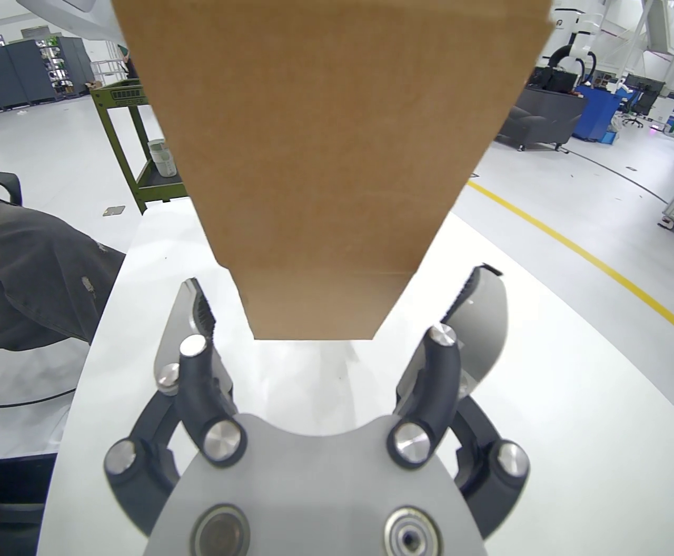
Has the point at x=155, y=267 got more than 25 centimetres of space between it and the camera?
yes
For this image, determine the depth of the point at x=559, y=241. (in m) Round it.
~1.51 metres
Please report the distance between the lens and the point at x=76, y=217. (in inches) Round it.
~64 inches
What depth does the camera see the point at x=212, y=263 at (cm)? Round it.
~39 centimetres
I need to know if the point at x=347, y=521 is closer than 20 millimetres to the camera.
no
